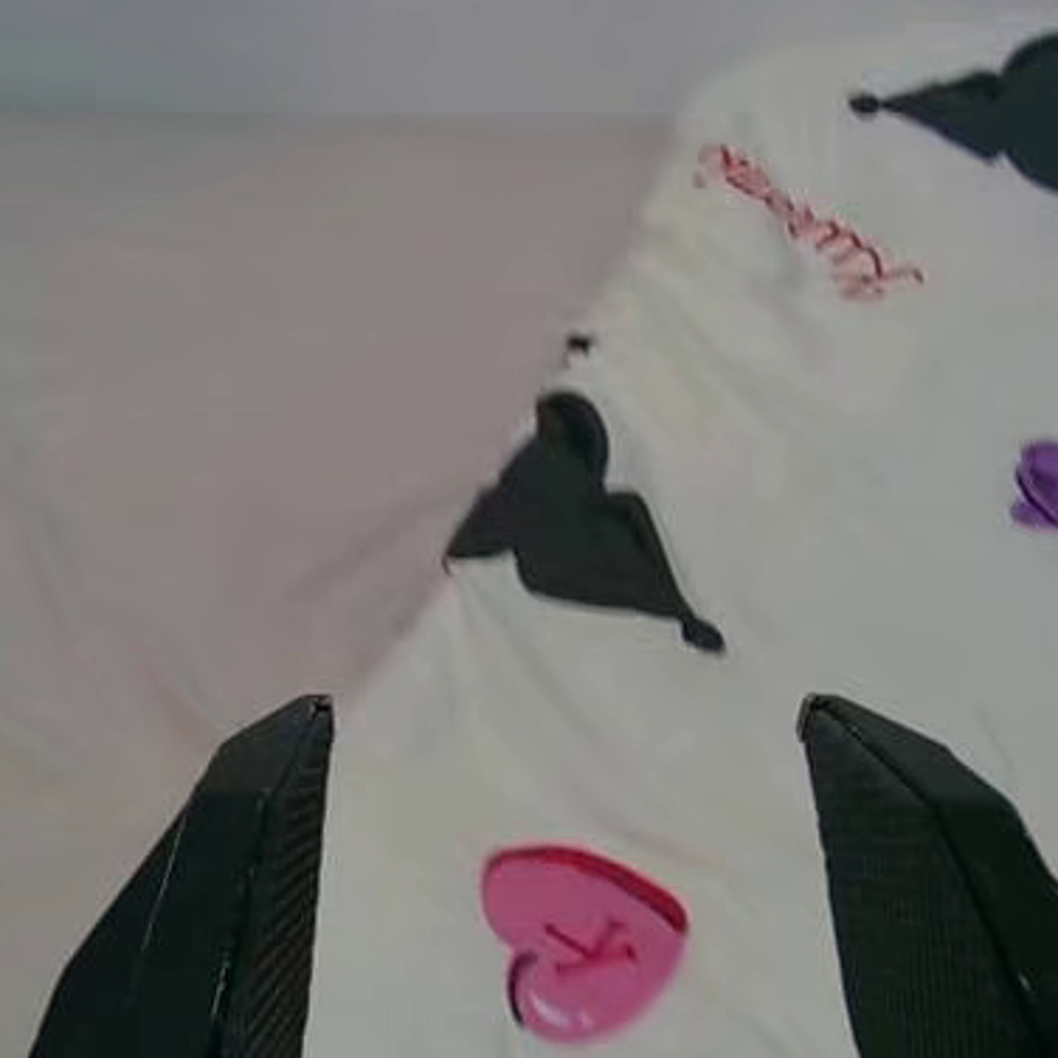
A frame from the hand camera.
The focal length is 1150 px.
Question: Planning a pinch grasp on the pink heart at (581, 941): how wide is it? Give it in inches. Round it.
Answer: 2 in

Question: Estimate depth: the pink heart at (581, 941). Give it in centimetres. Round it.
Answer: 36 cm

